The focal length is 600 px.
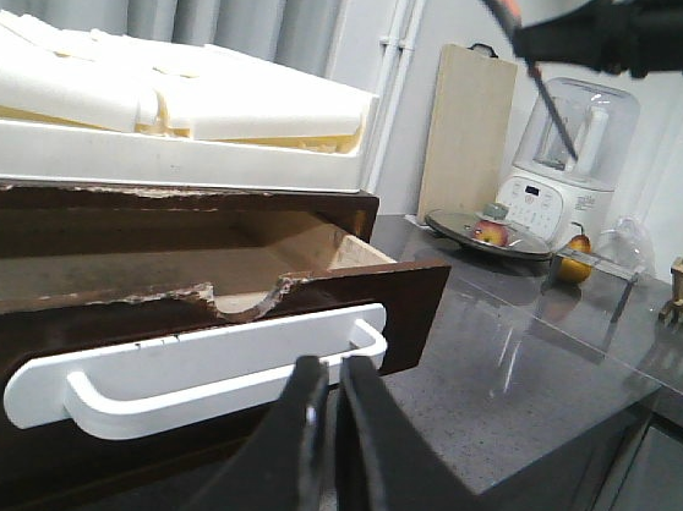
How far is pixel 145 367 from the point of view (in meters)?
0.266

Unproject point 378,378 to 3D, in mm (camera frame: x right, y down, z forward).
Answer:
(6, 20, 100)

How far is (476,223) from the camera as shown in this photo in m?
1.211

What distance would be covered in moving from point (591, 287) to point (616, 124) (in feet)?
1.217

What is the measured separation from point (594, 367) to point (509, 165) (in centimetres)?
77.7

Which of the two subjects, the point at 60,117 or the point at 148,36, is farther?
the point at 148,36

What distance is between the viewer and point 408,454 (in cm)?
8.0

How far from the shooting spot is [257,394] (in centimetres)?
27.3

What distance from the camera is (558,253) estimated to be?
3.693ft

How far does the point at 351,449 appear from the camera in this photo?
0.089m

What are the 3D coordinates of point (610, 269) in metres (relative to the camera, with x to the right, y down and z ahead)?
(0.490, 0.025, 1.114)

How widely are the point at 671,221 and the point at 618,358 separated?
2.206ft

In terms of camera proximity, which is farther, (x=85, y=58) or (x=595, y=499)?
(x=595, y=499)

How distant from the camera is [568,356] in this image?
2.658ft

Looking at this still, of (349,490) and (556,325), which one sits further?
(556,325)

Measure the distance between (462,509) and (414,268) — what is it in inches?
12.41

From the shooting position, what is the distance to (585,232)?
130.4 cm

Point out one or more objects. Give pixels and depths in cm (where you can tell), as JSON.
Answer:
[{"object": "wooden board", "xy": [464, 130], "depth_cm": 133.6}, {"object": "blender", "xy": [563, 174], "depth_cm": 130.6}, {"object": "drawer", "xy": [398, 295], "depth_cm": 37.9}, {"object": "white handle", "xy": [190, 380]}]
